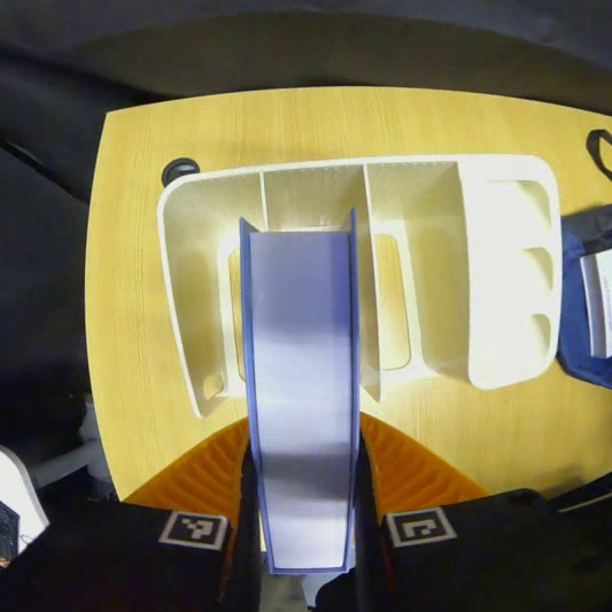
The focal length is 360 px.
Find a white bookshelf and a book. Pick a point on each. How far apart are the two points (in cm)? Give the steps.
White bookshelf: at (471, 273), depth ≈ 27.8 cm
Book: at (299, 388), depth ≈ 11.6 cm
Difference across the image ≈ 14.2 cm
Depth difference = 27.8 - 11.6 = 16.2 cm
Total distance = √(difference across the image² + depth difference²) = √(14.2² + 16.2²) = 21.5 cm
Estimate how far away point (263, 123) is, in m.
0.479
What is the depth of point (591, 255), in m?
0.390
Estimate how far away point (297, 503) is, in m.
0.111
